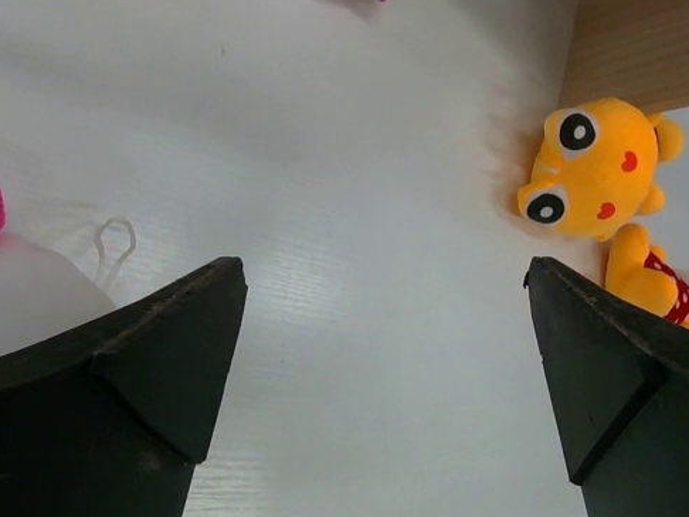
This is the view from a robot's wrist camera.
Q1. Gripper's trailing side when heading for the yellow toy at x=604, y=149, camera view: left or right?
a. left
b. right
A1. a

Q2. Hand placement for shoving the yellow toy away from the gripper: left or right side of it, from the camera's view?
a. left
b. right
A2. a

